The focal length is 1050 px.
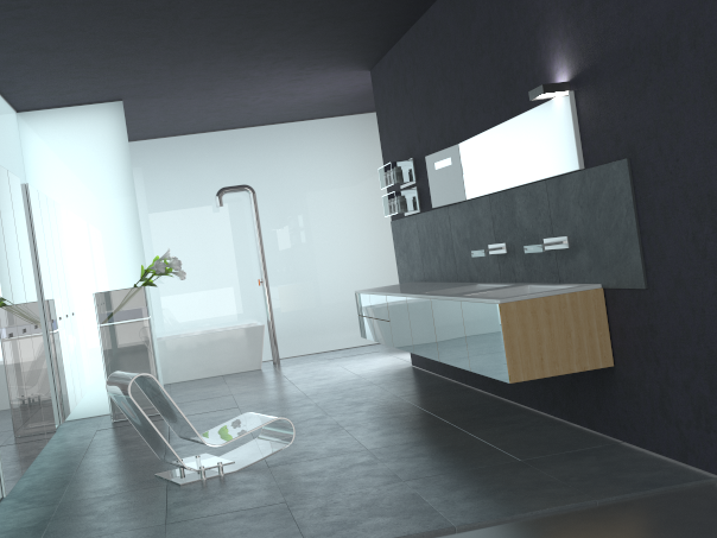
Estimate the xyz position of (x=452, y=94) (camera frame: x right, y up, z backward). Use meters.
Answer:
(0.89, 1.64, -9.90)

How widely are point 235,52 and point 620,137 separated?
5.60 m

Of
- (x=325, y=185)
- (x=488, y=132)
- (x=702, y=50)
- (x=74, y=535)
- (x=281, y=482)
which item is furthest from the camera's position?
(x=325, y=185)

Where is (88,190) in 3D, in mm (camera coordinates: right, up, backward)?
(-3283, 952, -12753)

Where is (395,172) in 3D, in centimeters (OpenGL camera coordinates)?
(42, 107, -1176)

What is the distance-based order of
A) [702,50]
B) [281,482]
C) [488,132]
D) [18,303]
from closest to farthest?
[702,50] < [281,482] < [18,303] < [488,132]

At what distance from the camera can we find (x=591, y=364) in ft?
23.1

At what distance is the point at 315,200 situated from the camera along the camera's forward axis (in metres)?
17.1

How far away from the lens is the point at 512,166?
8434 millimetres

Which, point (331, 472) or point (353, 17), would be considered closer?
point (331, 472)

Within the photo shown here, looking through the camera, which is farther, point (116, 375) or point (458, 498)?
point (116, 375)

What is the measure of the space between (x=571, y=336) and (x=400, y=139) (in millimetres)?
5667

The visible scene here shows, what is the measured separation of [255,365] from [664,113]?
10.6m

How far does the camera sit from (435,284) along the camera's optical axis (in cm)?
1092

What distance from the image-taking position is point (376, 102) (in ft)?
43.5

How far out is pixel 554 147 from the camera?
24.5 feet

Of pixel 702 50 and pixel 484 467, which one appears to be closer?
pixel 702 50

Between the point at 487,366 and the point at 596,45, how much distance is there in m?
2.30

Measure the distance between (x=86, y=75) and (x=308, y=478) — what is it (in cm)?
568

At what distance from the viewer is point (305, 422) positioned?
10.00 metres

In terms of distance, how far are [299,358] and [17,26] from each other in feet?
29.2

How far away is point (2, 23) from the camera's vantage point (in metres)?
8.55

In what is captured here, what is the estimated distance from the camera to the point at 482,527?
561cm
